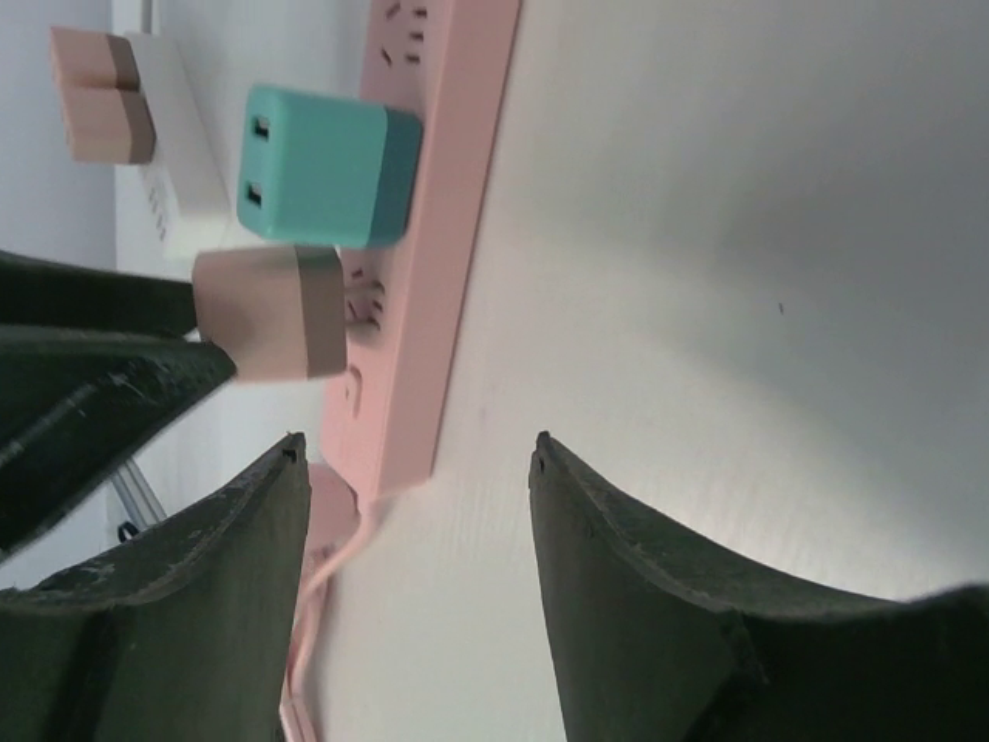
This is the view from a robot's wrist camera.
Question: What camera-frame translation would place the pink power strip at [438, 57] exactly where the teal plug at [328, 158] is (left/right, up/down, forward/back)?
Answer: Left: 3 cm, down: 3 cm and back: 1 cm.

Question: Using the pink power strip as the anchor, which vertical direction in the image is the brown-pink plug at [269, 289]? Answer up or down.
Answer: Down.

Question: State which way the brown-pink plug at [269, 289] must move sideways for it to be horizontally centred in the photo.
Answer: Right.

